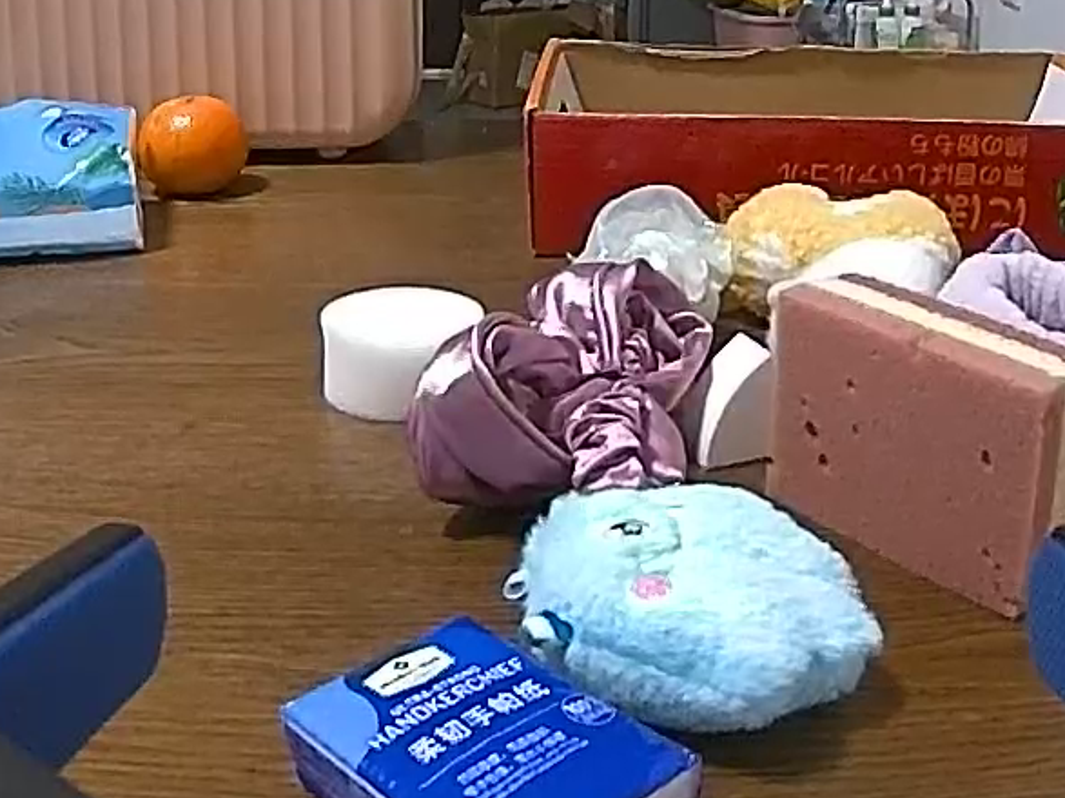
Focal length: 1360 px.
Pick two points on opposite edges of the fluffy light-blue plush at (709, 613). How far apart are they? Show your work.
Physical size: about 8.7 cm
Opposite edges: (541, 518), (847, 692)
Size in the image = sqrt((847 - 541)^2 + (692 - 518)^2) = 352 px
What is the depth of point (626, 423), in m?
0.388
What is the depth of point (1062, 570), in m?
0.130
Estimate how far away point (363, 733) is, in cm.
26.6
